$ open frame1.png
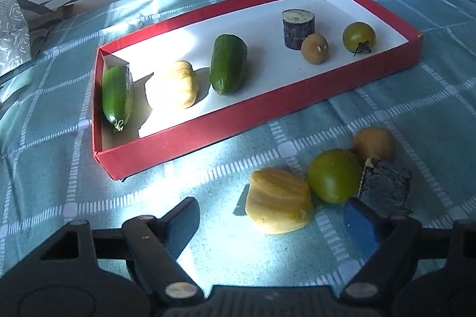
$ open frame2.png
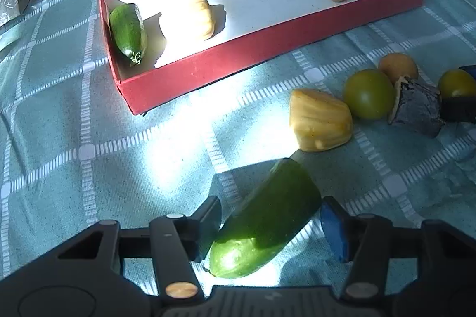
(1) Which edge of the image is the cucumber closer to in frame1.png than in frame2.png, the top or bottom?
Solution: top
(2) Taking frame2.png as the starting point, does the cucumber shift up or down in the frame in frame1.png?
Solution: up
